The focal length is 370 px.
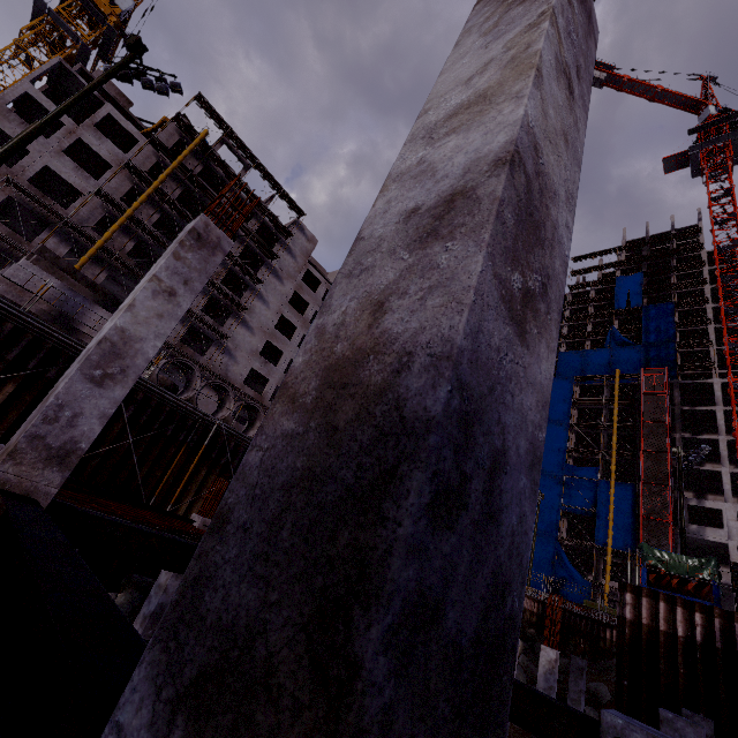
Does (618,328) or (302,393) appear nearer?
(302,393)

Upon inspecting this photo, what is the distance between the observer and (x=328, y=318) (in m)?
1.23

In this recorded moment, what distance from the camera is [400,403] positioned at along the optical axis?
0.81 meters

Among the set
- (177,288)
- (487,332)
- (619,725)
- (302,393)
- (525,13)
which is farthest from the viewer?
(177,288)

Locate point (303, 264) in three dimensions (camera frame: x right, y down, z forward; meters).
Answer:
(-8.70, -13.94, 49.28)

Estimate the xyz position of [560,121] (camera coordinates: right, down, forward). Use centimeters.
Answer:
(83, -107, 159)

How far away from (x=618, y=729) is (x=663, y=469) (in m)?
51.3

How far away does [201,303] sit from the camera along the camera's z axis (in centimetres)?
3881

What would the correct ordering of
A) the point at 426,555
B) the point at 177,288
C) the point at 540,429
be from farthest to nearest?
the point at 177,288 > the point at 540,429 > the point at 426,555

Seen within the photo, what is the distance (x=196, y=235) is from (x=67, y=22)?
201 feet

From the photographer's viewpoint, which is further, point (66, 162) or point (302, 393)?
point (66, 162)

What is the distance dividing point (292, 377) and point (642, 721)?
740 inches

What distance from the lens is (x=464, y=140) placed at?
4.51 ft

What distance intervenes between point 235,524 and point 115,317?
491cm

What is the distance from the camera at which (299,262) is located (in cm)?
4872

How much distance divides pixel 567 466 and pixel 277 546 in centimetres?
5809

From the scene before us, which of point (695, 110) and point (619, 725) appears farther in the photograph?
point (695, 110)

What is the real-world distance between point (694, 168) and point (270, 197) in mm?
64264

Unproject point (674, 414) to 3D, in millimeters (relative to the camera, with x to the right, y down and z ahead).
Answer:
(40992, 6122, 49594)

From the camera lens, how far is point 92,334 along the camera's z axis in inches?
586

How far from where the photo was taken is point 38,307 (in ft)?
45.2

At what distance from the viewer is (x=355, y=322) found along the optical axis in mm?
1109

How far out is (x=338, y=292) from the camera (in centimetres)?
129
